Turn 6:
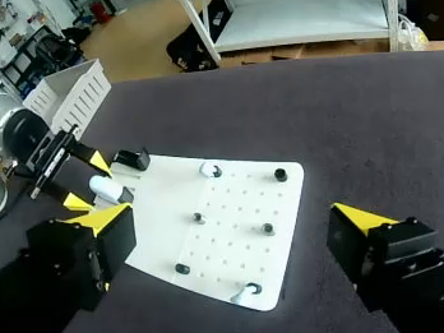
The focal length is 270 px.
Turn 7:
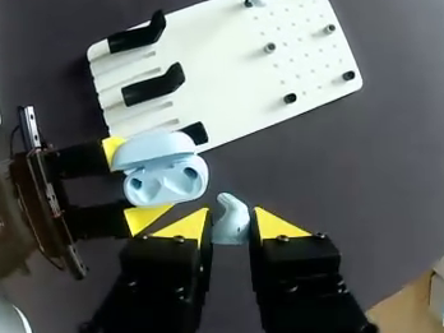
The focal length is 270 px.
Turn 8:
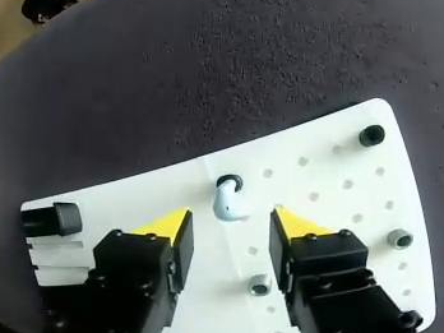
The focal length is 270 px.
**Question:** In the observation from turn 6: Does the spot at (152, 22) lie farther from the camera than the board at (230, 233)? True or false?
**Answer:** true

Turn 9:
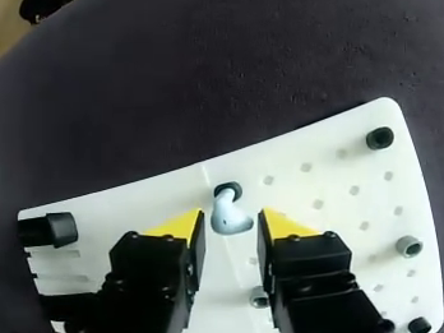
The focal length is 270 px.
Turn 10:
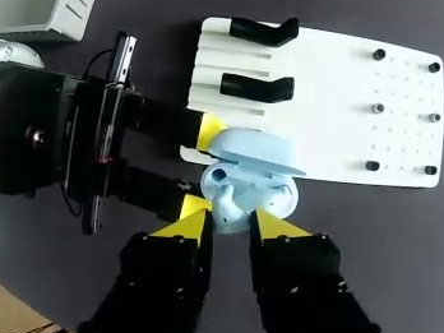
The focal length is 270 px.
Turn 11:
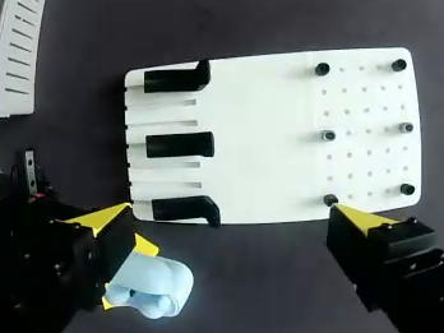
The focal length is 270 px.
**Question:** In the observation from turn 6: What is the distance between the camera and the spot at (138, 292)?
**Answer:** 29.2 cm

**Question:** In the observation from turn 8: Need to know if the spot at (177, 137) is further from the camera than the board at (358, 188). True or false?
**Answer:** true

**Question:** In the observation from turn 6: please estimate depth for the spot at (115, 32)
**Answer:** 310.4 cm

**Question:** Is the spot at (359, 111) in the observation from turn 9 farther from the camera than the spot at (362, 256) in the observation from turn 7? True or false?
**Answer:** false

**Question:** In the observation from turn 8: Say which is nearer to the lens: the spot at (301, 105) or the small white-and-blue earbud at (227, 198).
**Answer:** the small white-and-blue earbud at (227, 198)

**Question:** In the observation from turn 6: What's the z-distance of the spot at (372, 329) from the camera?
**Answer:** 17.9 cm

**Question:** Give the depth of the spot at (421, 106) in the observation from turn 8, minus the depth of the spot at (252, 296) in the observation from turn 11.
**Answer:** -14.4 cm

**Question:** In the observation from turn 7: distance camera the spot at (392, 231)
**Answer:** 32.1 cm

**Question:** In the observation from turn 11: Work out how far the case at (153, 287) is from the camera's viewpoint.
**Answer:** 11.2 cm

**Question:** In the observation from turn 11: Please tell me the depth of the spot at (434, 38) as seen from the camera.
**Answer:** 19.8 cm

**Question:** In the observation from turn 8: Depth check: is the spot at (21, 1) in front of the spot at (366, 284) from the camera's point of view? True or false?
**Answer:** false

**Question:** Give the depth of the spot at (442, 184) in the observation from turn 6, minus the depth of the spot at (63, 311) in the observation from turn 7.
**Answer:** -11.6 cm

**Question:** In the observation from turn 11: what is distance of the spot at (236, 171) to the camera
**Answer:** 25.2 cm

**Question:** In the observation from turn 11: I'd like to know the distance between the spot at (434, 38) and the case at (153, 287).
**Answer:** 32.8 cm

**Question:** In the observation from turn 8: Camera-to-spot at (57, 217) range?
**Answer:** 13.9 cm

